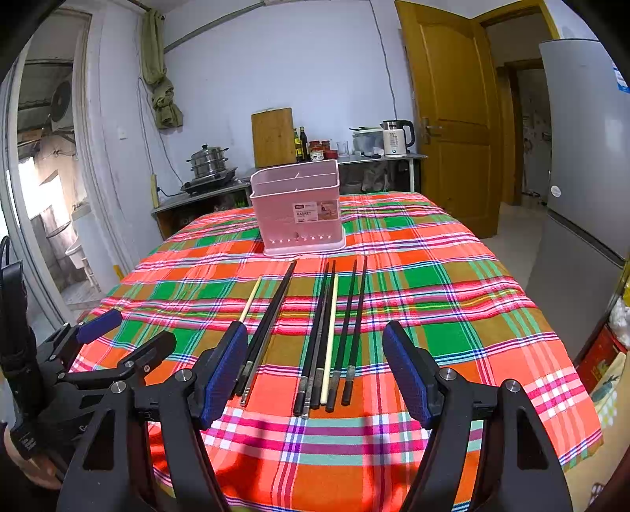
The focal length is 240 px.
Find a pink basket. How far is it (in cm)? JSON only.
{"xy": [296, 198], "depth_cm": 36.7}
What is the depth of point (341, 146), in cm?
165.3
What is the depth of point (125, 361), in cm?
10.7
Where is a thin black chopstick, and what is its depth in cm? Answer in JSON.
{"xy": [335, 377], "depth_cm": 19.4}
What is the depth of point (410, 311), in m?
0.249
